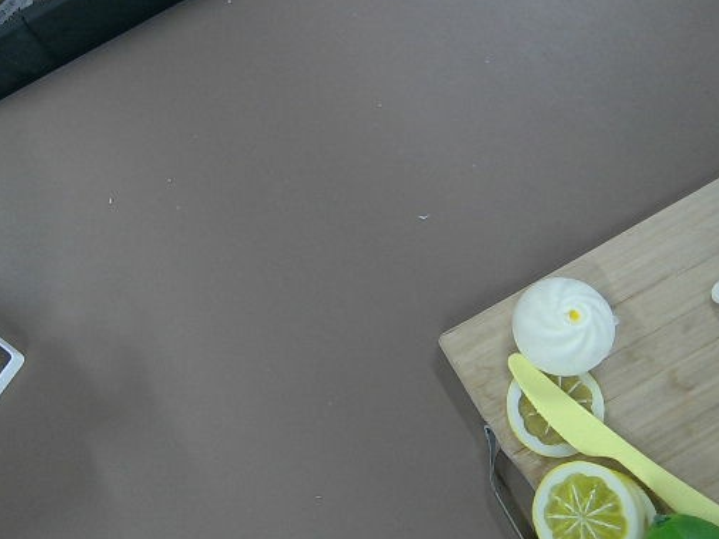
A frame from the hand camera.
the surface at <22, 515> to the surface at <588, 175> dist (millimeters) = 449
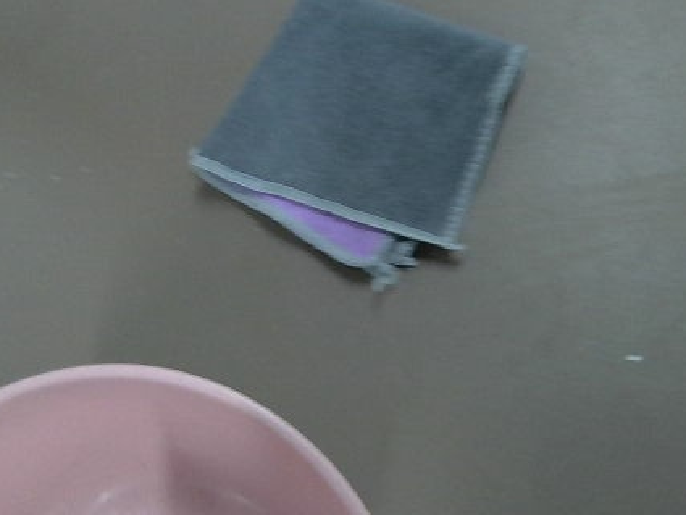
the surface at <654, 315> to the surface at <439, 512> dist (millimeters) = 116
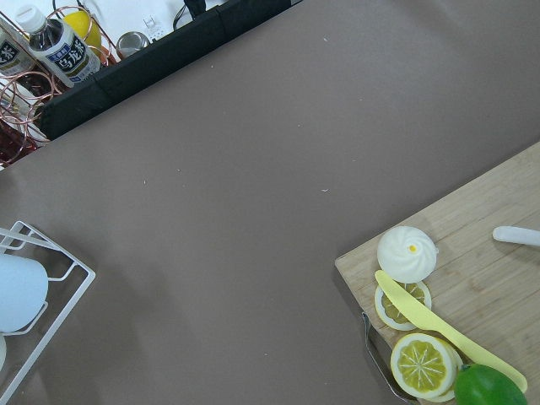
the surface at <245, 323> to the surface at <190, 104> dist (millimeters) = 300
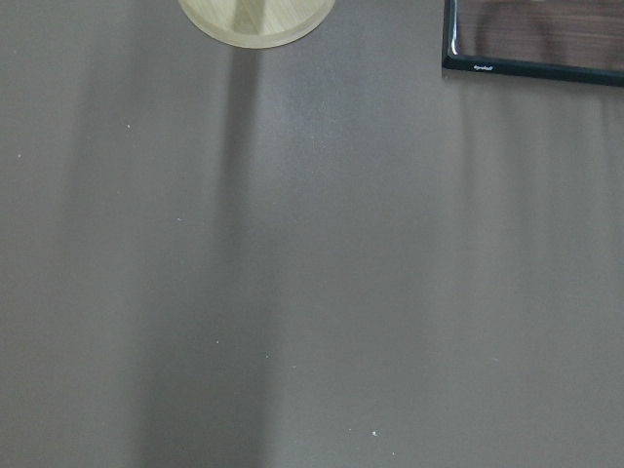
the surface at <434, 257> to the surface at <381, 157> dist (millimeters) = 94
